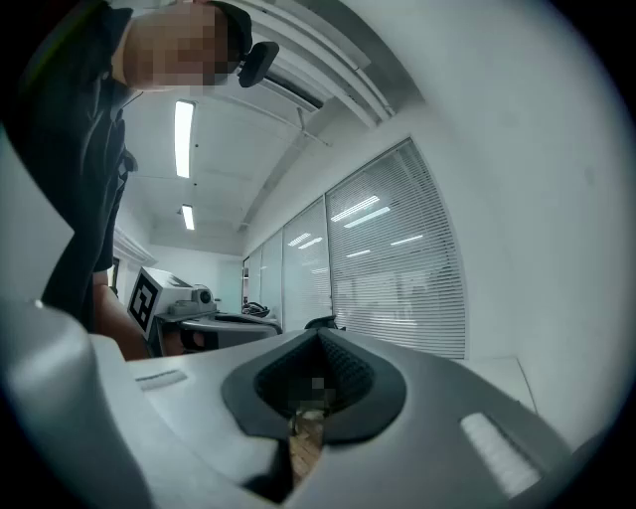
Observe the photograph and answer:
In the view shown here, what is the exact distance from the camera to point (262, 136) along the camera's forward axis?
2.075m

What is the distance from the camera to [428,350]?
0.767 m

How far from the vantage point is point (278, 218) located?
2923 millimetres

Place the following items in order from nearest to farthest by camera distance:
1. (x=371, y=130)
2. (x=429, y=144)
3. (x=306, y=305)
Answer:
1. (x=429, y=144)
2. (x=371, y=130)
3. (x=306, y=305)

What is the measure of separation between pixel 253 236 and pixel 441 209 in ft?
14.654

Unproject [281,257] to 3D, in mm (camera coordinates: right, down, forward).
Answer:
(-642, 94, 2619)

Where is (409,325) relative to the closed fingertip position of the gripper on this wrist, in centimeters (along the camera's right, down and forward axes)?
(65.7, 46.3, 80.2)

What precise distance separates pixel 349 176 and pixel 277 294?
2.192m

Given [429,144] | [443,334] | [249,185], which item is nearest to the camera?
[443,334]

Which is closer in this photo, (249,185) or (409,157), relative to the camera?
(409,157)

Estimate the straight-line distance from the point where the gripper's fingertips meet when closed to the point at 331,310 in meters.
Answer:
1.508

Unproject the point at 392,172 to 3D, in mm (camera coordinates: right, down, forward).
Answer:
(652, -707, 1159)

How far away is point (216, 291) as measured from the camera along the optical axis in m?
4.612

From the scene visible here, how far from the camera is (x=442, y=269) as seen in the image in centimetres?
80.9

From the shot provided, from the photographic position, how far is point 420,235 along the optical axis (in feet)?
3.114

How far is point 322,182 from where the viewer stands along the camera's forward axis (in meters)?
1.893

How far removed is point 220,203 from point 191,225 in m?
0.998

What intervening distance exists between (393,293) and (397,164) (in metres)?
1.092

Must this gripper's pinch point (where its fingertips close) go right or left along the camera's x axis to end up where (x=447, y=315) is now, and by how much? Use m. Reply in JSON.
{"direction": "right", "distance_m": 0.824}

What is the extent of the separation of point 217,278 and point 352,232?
526.3 cm

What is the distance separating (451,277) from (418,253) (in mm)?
277

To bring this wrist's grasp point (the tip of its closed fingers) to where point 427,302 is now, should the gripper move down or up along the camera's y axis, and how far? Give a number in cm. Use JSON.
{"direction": "down", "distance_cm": 28.2}

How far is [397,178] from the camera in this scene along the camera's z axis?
112.3 cm

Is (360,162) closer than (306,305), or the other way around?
(360,162)

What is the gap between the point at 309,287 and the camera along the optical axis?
6.090 ft

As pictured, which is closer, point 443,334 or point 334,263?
point 443,334

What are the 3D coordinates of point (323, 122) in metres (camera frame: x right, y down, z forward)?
(0.087, -2.062, 1.953)
